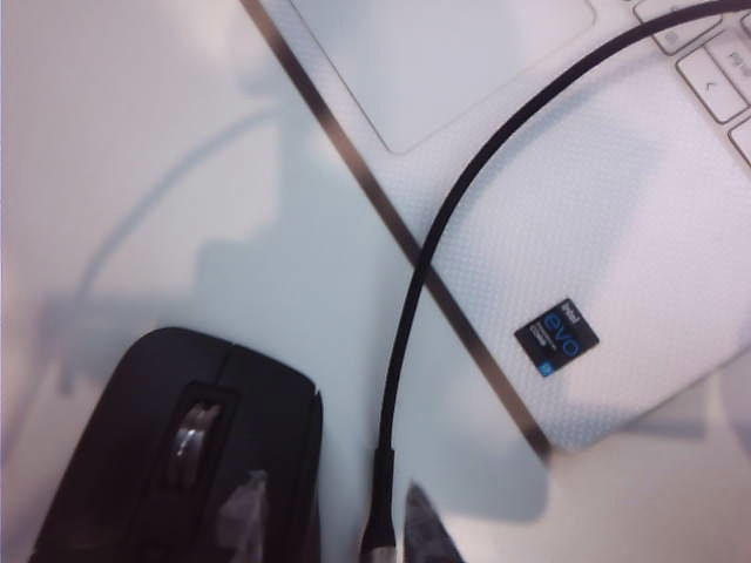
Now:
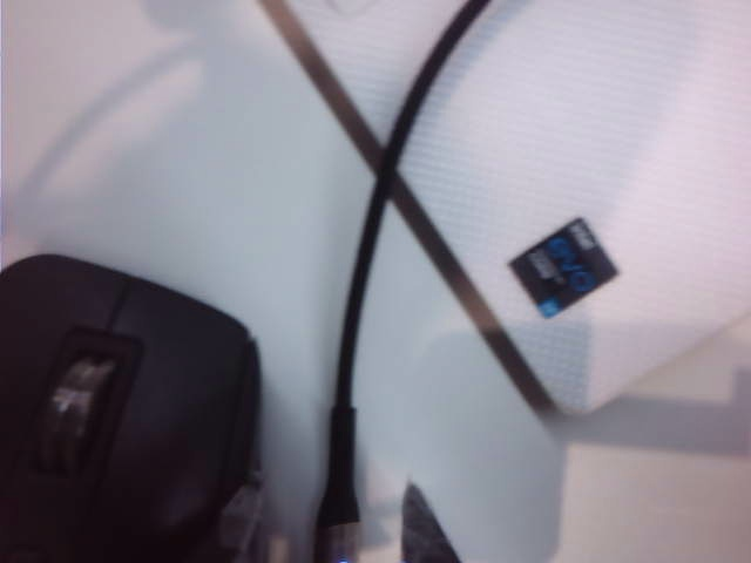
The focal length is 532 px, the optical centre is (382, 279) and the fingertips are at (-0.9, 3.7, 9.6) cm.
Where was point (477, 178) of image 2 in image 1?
[490, 269]
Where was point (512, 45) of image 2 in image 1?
[516, 173]
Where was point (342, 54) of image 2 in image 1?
[391, 181]
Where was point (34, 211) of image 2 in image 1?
[164, 299]
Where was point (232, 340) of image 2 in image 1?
[304, 393]
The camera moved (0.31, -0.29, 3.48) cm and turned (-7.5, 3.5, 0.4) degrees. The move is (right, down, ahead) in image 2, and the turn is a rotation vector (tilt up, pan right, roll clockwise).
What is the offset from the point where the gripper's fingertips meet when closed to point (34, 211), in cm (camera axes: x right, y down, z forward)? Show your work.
Match in image 1: (164, 299)
Lens distortion: small
Corrected for the turn = (164, 299) rotated by (7.5, -3.5, -0.4) degrees = (124, 230)
Parallax in x = 124 - 34 = 90 px
Pixels from centre = 124 - 382 = -258 px
Depth = (focal length * move right - pixels from centre * move ahead) / parallax = (532 * 0.31 - (-258) * 3.48) / 90 = (164.92 - (-897.84)) / 90 = 1062.76 / 90 = 11.8 cm
Right of the camera = (x - centre x) * depth / focal length = (34 - 382) * 11.8 / 532 = -7.7 cm
Down from the camera = (y - centre y) * depth / focal length = (211 - 279) * 11.8 / 532 = -1.5 cm
From the fingertips = (right, down, depth) - fingertips = (-7.7, -1.5, 11.8) - (-0.9, 3.7, 9.6) = (-6.8, -5.2, 2.2) cm
Would closing now pinch that exact spot? no
